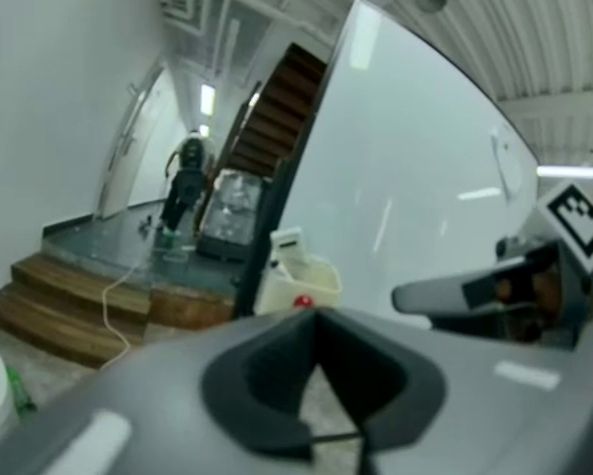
Operator: Say how far the point at <218, 92> is from the point at <142, 248>. In m, please. Roughly is fine. Just the number.
Robot: 2.6
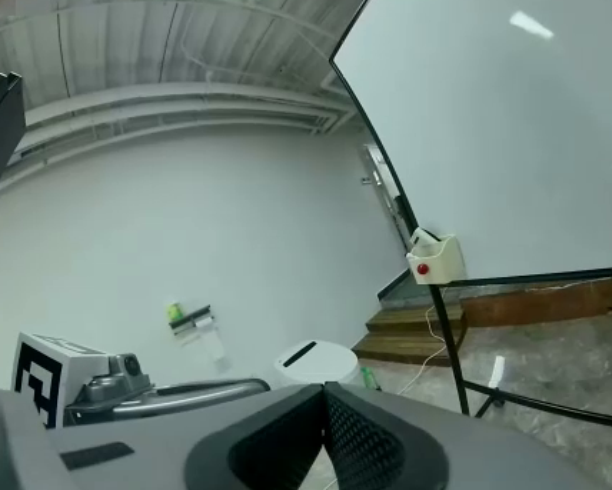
Operator: Say how far the point at <302, 186> is from the point at <519, 197>. In m, please. Roughly is fine. Just the number.
Robot: 2.0
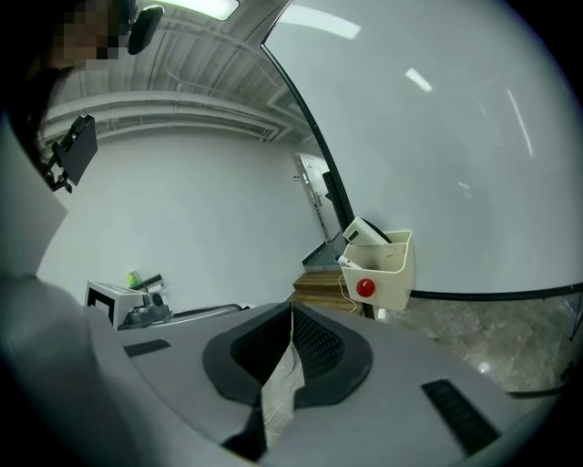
Operator: Say how far the point at <233, 184> is from the point at <215, 296>. In m, please. Roughly is fine. Just the number.
Robot: 1.3
